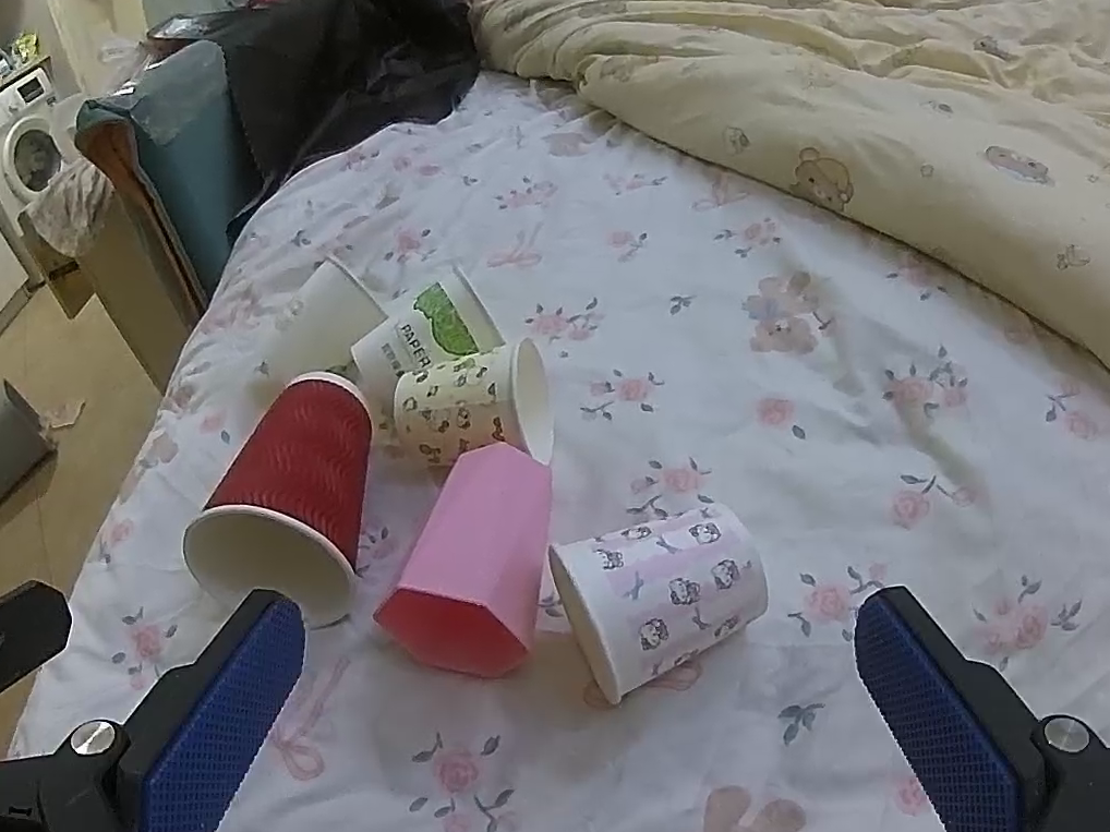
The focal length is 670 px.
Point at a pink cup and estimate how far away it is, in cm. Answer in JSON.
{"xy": [463, 605], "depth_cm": 25.0}
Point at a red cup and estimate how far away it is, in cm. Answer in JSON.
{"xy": [281, 522], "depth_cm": 26.7}
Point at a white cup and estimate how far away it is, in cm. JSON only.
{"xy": [658, 591], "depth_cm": 23.9}
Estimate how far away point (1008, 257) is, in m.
0.360
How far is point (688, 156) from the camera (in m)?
0.613
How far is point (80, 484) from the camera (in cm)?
113.8
